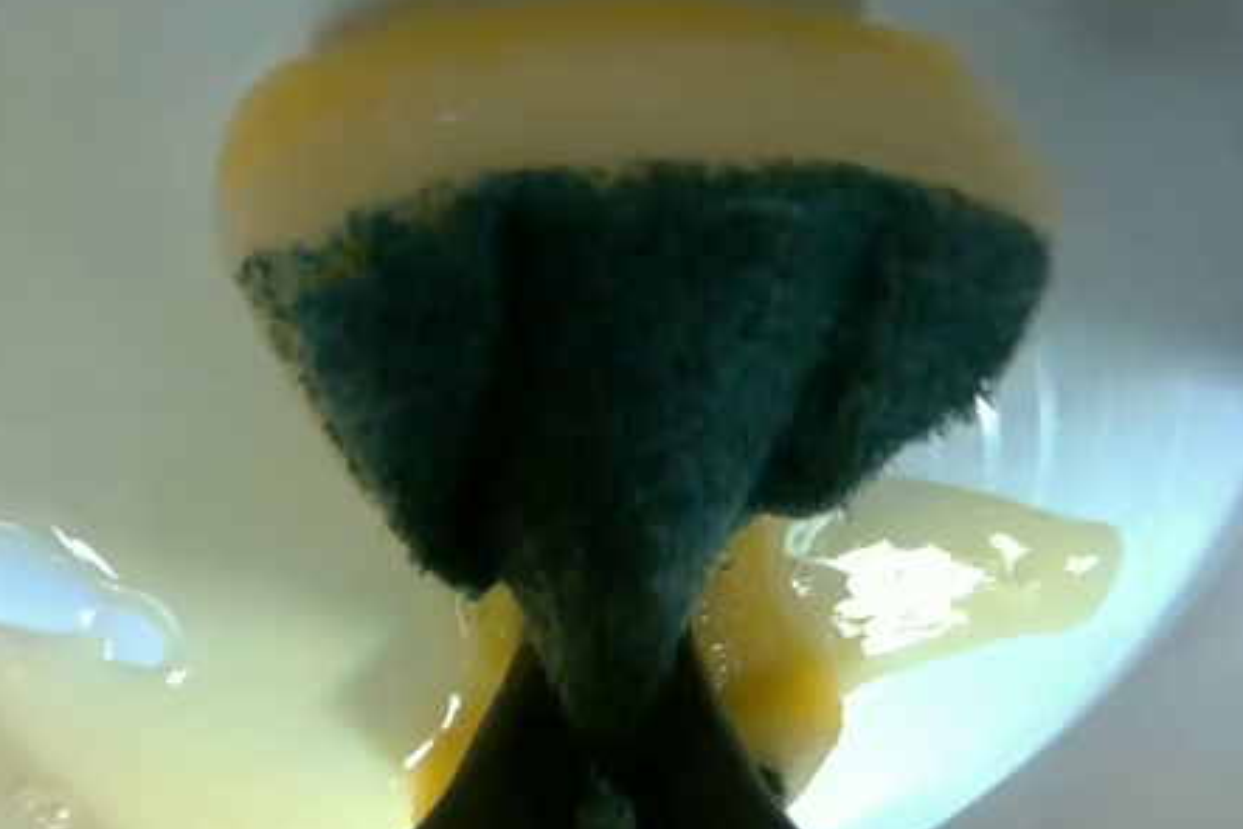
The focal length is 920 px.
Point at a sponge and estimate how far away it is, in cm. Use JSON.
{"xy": [634, 231], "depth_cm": 7.3}
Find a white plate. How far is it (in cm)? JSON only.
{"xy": [9, 7], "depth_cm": 6.9}
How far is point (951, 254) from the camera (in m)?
0.091
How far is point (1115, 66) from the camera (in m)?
0.089
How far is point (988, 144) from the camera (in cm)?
9.1
